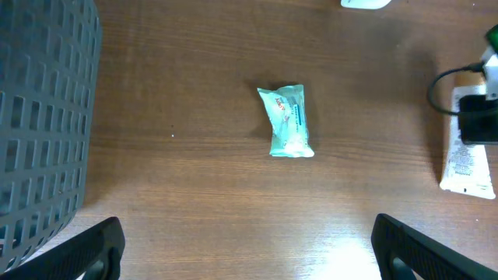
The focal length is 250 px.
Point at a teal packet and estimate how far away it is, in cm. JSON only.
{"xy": [284, 100], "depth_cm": 39.9}
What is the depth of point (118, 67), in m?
0.408
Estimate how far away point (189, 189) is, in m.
0.415
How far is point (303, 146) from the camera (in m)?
0.403
